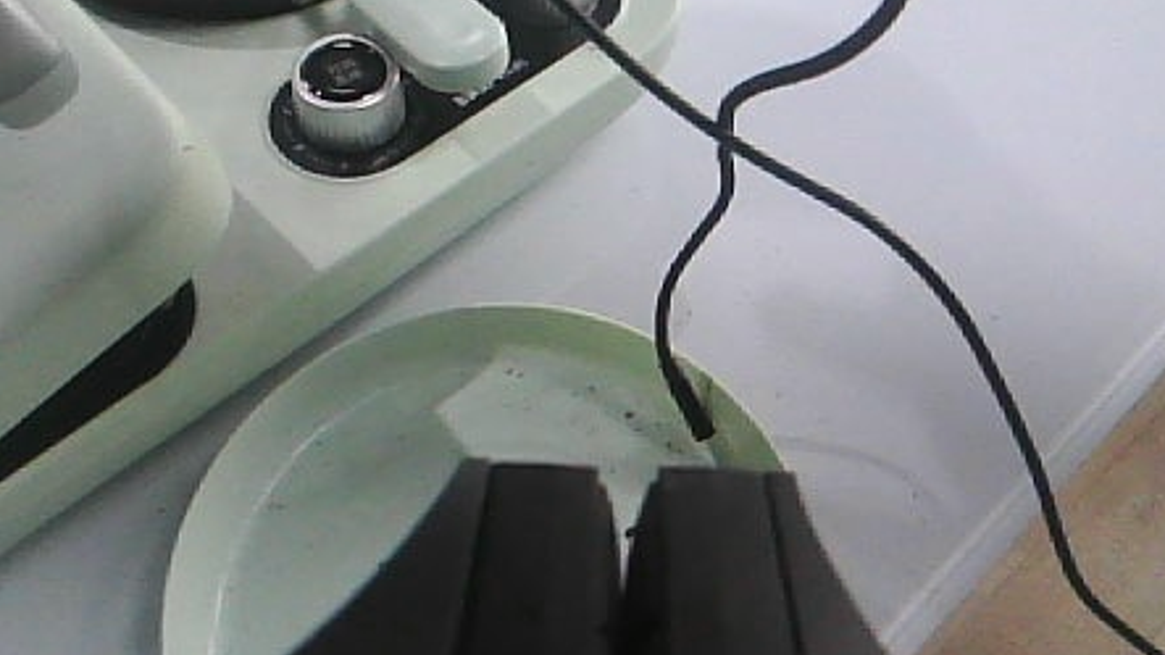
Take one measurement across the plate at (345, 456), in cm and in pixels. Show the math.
Physical size ≈ 15.8 cm
Edges: (169, 576), (654, 366)
Apparent size = √((654 − 169)² + (576 − 366)²) = 529 px
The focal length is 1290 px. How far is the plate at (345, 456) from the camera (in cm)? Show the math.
Depth = focal length × physical size / apparent size = 1290 × 15.8 / 529 = 38.5 cm
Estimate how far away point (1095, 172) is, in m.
0.497
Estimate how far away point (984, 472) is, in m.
0.422
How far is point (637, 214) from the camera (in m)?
0.474
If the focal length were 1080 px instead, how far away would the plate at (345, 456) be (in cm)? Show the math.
Depth = focal length × physical size / apparent size = 1080 × 15.8 / 529 = 32.3 cm
